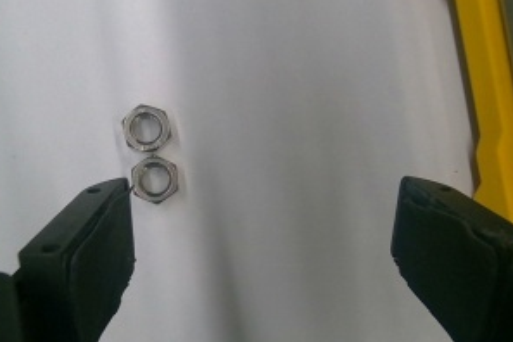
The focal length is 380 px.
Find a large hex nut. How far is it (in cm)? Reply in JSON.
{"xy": [144, 111], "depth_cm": 17.8}
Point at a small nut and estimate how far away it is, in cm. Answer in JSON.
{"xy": [154, 163], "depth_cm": 18.0}
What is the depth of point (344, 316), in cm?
19.3
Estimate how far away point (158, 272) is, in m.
0.18
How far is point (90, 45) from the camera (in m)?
0.18
